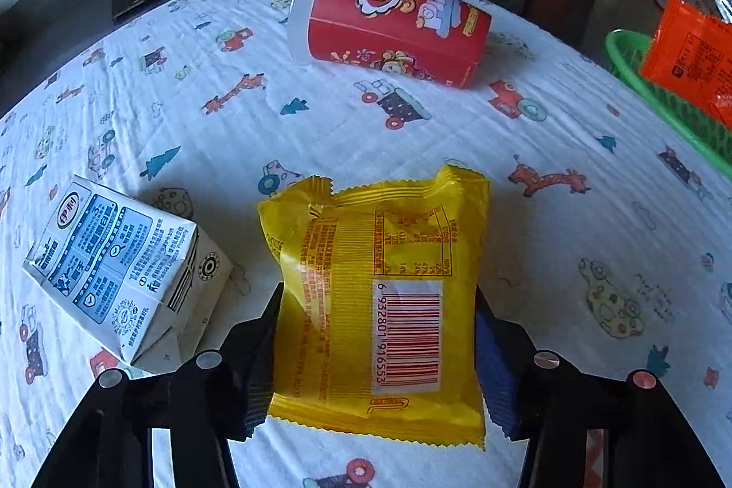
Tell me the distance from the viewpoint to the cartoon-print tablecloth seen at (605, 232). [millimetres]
Around 168 millimetres
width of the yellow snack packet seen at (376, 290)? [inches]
Around 2.3 inches
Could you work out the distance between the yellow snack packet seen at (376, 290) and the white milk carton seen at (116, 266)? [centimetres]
Around 11.3 centimetres
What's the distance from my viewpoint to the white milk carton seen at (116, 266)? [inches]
Around 4.7 inches
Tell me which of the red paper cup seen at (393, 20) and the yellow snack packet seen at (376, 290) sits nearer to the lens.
The yellow snack packet
